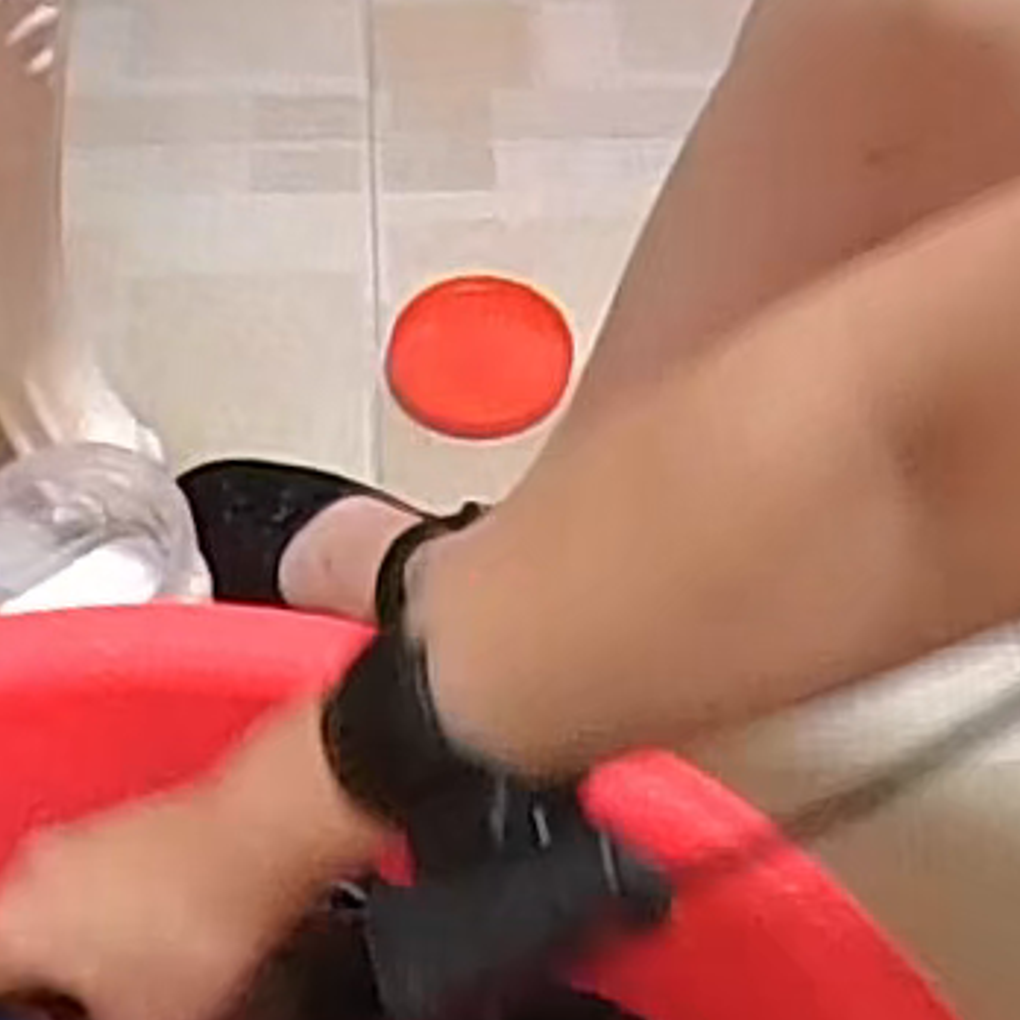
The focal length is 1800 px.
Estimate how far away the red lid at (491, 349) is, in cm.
94.0
